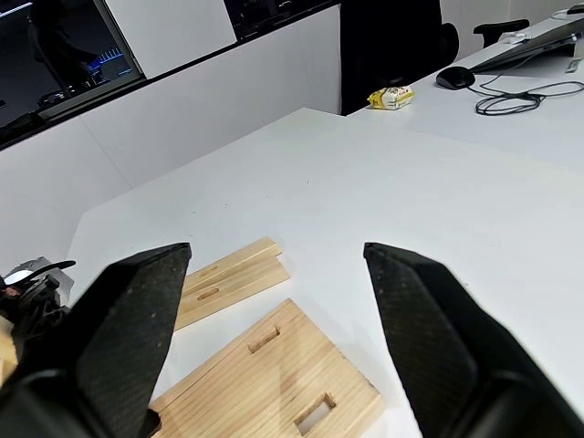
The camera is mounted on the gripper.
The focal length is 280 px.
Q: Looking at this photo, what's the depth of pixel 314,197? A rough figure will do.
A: 497 mm
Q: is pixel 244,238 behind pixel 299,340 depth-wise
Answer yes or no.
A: Yes
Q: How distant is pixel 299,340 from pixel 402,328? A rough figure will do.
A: 209 mm
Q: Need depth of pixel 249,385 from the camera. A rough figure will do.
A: 252 mm
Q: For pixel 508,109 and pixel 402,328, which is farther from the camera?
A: Pixel 508,109
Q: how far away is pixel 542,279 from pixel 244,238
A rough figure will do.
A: 378 mm
